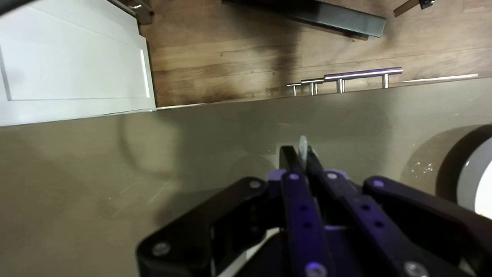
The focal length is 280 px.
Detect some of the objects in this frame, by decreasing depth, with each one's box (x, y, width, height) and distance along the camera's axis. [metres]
1. black metal bar: [222, 0, 164, 37]; 1.139 m
2. white cabinet door: [0, 0, 155, 125]; 0.606 m
3. metal drawer handle: [287, 67, 116, 29]; 0.464 m
4. white bowl: [457, 138, 35, 81]; 0.309 m

